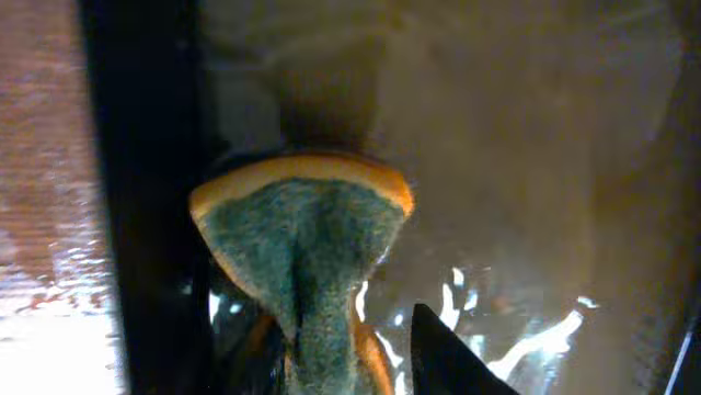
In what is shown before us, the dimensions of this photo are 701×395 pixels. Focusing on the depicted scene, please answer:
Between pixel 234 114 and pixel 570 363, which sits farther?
pixel 570 363

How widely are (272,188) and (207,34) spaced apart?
0.144 ft

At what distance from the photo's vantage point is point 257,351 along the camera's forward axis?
0.07 m

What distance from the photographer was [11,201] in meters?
0.10

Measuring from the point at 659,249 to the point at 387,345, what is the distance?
0.343ft

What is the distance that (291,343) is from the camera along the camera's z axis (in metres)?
0.10

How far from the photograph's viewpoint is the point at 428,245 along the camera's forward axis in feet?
0.38

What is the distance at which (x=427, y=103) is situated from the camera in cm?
10.4

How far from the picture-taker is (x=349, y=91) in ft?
0.33

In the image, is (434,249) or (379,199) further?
(434,249)

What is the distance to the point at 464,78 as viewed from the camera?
103 millimetres

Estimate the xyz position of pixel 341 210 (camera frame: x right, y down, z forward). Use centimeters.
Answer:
(-0.3, 0.3, 9.2)

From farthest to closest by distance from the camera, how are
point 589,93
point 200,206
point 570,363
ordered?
1. point 570,363
2. point 589,93
3. point 200,206

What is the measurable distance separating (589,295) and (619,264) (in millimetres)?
15

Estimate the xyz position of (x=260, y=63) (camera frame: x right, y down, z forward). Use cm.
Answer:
(-2.5, -3.6, 9.6)

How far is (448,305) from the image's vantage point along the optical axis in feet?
0.41

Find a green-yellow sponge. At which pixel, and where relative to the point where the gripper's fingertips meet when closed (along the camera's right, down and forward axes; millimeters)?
(301, 237), offset (-12, -24, -3)

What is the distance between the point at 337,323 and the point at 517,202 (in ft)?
0.23
